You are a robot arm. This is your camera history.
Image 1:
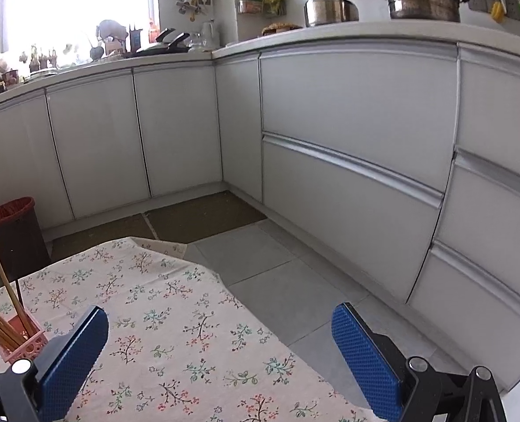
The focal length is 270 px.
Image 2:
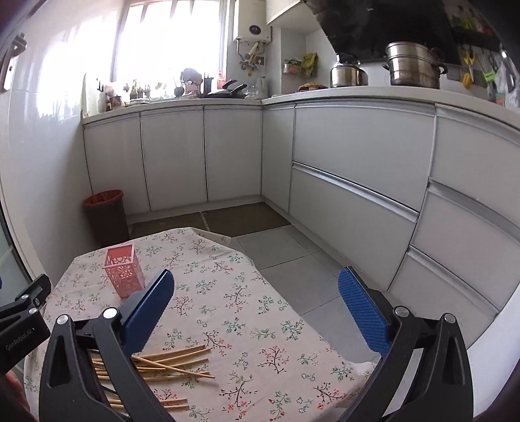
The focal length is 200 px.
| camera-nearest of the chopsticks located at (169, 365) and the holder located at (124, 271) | the chopsticks |
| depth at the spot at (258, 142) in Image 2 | 1326 mm |
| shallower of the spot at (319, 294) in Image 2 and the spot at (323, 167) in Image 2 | the spot at (319, 294) in Image 2 |
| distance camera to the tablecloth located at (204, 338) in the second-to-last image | 373 mm |
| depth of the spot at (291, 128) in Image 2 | 1001 mm |
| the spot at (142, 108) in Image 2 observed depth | 924 mm |
